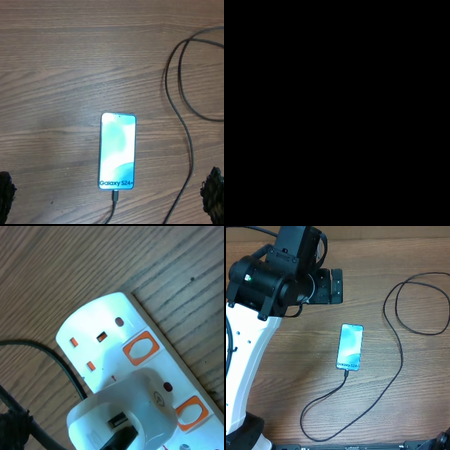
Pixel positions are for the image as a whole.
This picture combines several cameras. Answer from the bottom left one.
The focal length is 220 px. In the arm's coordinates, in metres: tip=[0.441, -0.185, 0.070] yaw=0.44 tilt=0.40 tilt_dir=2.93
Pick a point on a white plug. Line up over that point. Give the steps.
White plug: pixel (124, 411)
Going straight down, the gripper lands at: (146, 401)
Offset right in the image ~ -0.011 m
Offset up in the image ~ -0.006 m
Image right, in the arm's axes = (cos(yaw), sin(yaw)) = (cos(0.44), sin(0.44)) = (0.905, 0.426)
Image up, in the arm's axes = (-sin(yaw), cos(yaw)) = (-0.426, 0.905)
Move = offset right * image right + offset up * image up = -0.011 * (0.905, 0.426) + (-0.006) * (-0.426, 0.905) = (-0.007, -0.010) m
New position = tip + move = (0.441, -0.185) + (-0.007, -0.010) = (0.434, -0.195) m
Length of the move = sqrt((-0.007)**2 + (-0.010)**2) = 0.012 m
Already lined up (within 0.02 m)? 0.012 < 0.02, so yes
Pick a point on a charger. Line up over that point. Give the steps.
Charger: pixel (118, 443)
Going straight down, the gripper lands at: (146, 401)
Offset right in the image ~ -0.010 m
Offset up in the image ~ -0.016 m
Image right, in the arm's axes = (cos(yaw), sin(yaw)) = (cos(0.44), sin(0.44)) = (0.905, 0.426)
Image up, in the arm's axes = (-sin(yaw), cos(yaw)) = (-0.426, 0.905)
Move = offset right * image right + offset up * image up = -0.010 * (0.905, 0.426) + (-0.016) * (-0.426, 0.905) = (-0.002, -0.019) m
New position = tip + move = (0.441, -0.185) + (-0.002, -0.019) = (0.439, -0.204) m
Length of the move = sqrt((-0.002)**2 + (-0.019)**2) = 0.019 m
Already lined up (within 0.02 m)? 0.019 < 0.02, so yes
